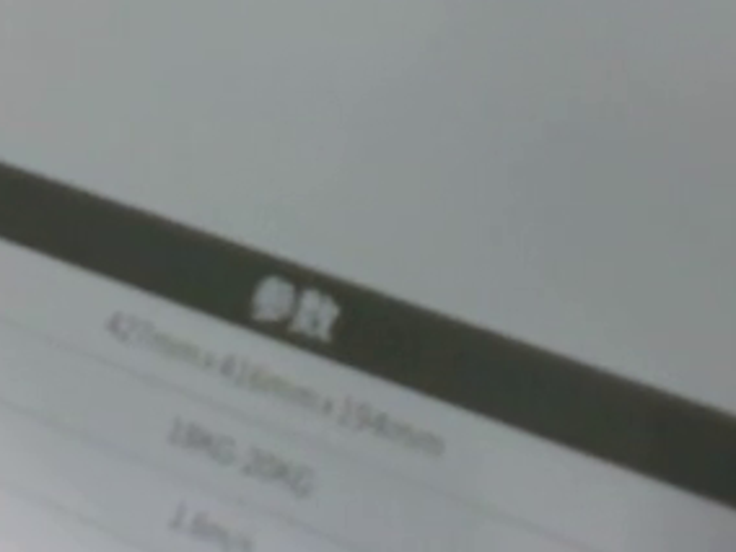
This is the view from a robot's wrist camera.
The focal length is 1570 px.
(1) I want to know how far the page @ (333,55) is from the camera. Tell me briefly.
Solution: Roughly 16.2 cm from the viewpoint.
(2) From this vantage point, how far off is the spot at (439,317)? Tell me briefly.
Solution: Approximately 15.2 cm.
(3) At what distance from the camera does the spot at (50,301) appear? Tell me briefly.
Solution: Depth: 16.4 cm.
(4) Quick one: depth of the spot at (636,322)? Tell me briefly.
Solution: 14.6 cm, roughly.
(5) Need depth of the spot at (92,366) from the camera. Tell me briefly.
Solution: About 16.1 cm.
